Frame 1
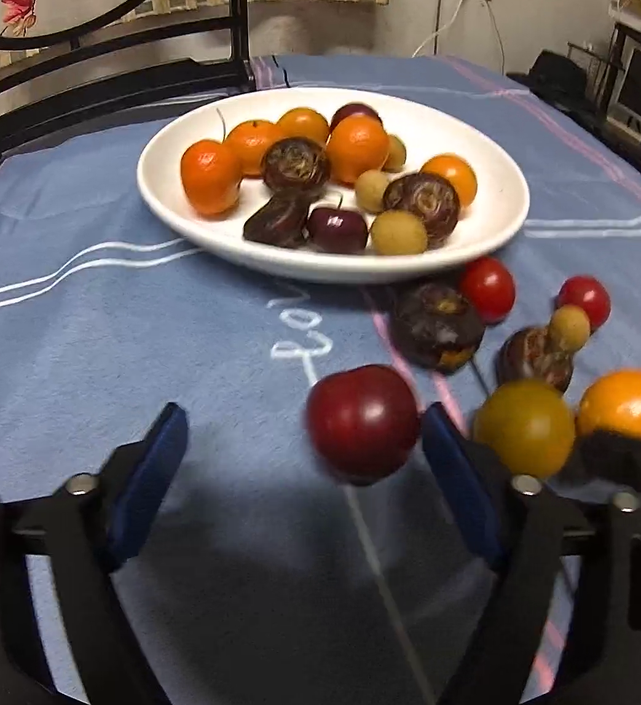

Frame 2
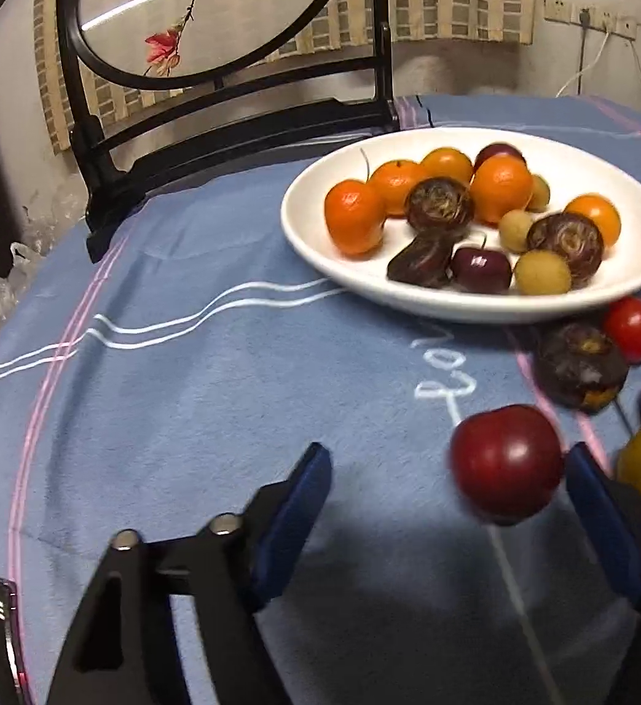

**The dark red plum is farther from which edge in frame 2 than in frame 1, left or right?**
left

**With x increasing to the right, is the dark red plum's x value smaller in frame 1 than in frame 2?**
yes

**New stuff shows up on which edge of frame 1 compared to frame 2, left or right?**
right

